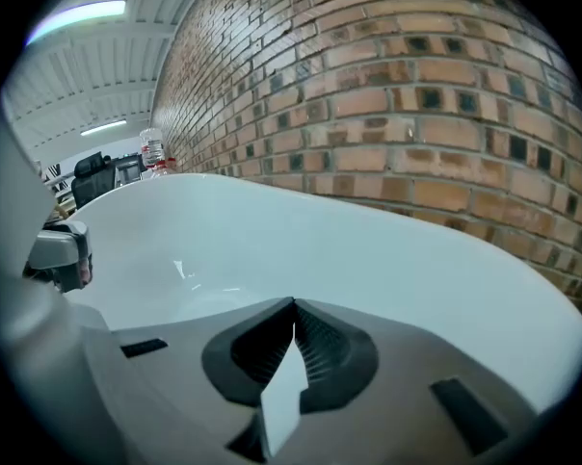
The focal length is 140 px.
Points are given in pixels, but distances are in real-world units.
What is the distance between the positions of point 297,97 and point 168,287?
877 mm

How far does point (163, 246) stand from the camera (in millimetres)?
543

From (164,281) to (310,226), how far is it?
27.75 inches

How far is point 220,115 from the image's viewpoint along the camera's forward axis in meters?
0.478

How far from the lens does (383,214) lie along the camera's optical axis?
0.242 meters

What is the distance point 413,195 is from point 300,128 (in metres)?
0.299

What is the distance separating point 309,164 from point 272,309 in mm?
342

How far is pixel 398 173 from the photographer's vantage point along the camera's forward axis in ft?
0.748

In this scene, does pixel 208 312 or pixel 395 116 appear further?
pixel 208 312

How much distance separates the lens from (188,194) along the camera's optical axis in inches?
23.60

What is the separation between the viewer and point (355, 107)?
8.65 inches

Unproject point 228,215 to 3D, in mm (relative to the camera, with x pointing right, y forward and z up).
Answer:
(-245, 543, 68)

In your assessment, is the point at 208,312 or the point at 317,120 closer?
the point at 317,120

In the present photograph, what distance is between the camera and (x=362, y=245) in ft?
0.882

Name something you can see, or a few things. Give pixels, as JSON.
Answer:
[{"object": "bottle", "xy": [153, 147]}]

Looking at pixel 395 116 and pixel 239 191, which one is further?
pixel 239 191

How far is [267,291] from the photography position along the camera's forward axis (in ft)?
1.632

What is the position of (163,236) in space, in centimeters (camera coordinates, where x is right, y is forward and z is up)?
(-58.6, 54.1, -2.1)
